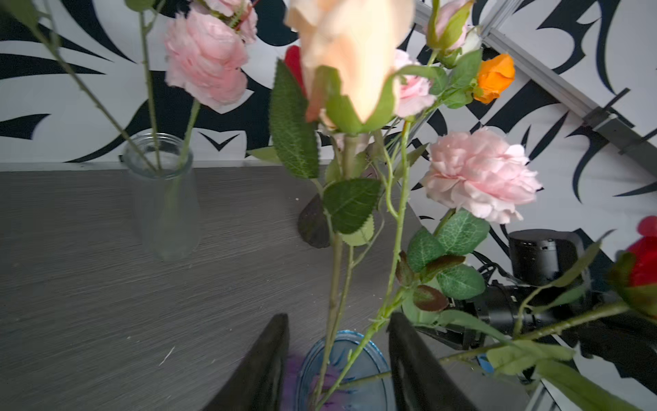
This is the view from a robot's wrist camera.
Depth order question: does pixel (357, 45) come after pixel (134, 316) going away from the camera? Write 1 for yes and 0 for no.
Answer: 0
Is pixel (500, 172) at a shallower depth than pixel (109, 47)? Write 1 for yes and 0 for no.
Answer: 1
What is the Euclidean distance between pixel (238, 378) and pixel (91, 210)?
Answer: 50.5 cm.
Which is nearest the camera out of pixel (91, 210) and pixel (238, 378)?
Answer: Pixel (238, 378).
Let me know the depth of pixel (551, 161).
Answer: 52.8 cm.
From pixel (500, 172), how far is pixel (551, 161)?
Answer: 56.3 cm.
